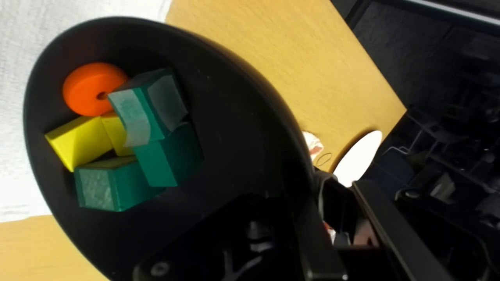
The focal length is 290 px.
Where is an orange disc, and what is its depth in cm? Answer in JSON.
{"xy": [86, 83], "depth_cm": 14.8}
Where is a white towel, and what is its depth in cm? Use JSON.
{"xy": [13, 89], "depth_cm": 25.4}
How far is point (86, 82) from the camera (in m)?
0.147
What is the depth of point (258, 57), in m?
0.403
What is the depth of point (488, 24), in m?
1.657
